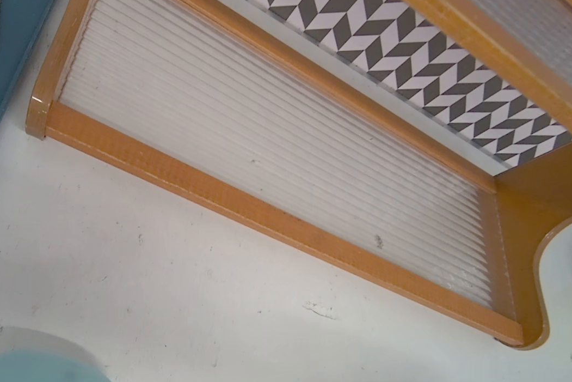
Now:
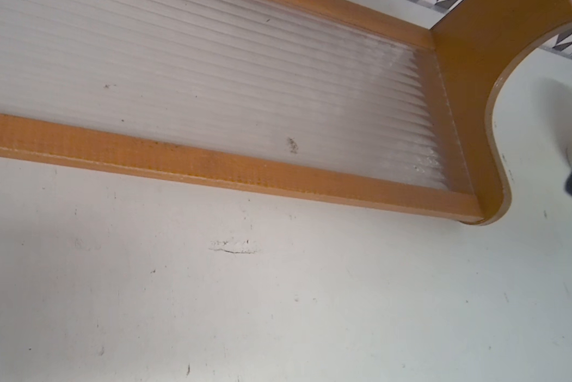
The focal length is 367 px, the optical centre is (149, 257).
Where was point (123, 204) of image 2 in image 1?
[245, 253]
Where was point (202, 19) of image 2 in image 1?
[321, 125]
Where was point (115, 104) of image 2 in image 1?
[251, 174]
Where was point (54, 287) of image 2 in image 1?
[188, 303]
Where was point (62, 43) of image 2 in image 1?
[220, 118]
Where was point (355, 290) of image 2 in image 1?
[410, 375]
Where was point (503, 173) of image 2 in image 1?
[544, 310]
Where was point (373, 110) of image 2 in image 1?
[441, 230]
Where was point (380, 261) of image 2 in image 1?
[432, 356]
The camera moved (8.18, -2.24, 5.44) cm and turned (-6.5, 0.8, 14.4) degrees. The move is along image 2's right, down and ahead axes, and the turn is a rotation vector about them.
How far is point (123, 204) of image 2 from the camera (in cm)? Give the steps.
Same point in image 1: (245, 253)
Lens distortion: small
Corrected for the turn = (245, 253) rotated by (6.5, -0.8, -14.4) degrees = (231, 188)
Disparity in x = 231 - 123 = 108 px
Pixels from centre = 231 - 149 = 82 px
Depth = (focal length * move right - pixels from centre * move ahead) / disparity = (367 * 8.18 - 82 * 5.44) / 108 = (3002.06 - 446.08) / 108 = 2555.98 / 108 = 23.7 cm
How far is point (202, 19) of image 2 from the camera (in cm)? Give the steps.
Same point in image 1: (321, 125)
Lens distortion: small, but non-square pixels can throw off triangulation
Depth by eye: about 29.5 cm
